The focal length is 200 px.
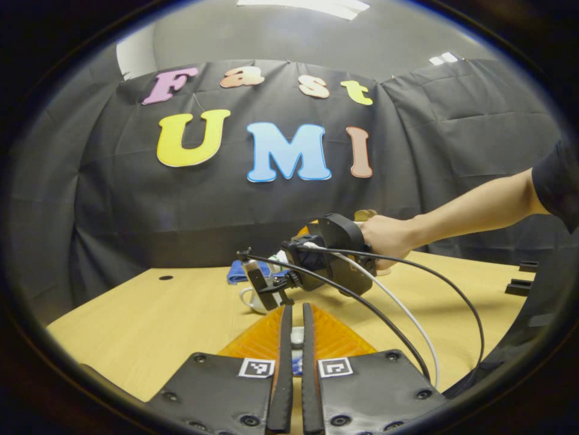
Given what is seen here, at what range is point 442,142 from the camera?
736 millimetres

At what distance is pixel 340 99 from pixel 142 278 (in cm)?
147.3

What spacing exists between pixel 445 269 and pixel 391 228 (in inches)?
17.28

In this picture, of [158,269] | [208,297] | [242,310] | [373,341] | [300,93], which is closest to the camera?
[373,341]

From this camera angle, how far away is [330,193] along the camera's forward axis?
88.5cm

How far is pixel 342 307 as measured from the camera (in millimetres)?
384

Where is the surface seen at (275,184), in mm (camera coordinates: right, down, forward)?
(-59, -162, 824)

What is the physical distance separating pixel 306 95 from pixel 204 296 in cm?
119.9

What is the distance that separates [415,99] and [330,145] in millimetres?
773

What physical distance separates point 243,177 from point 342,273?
2.139ft

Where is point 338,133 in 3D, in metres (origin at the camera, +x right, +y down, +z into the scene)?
(0.261, -0.515, 0.923)

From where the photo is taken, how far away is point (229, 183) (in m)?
0.781

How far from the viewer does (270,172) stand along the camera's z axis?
2.686ft

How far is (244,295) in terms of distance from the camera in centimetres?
47.1

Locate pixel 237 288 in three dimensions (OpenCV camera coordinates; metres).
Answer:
(-0.161, 0.246, 0.541)

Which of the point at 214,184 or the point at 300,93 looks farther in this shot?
the point at 300,93

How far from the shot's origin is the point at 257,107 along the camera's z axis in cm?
83.5

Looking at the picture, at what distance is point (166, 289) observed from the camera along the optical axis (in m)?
0.493

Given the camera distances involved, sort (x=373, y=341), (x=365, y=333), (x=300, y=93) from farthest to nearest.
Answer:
(x=300, y=93), (x=365, y=333), (x=373, y=341)

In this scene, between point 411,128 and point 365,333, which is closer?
point 365,333

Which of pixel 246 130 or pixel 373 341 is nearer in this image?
pixel 373 341

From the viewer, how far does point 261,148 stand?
81.8cm

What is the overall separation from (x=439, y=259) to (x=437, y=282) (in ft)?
0.814
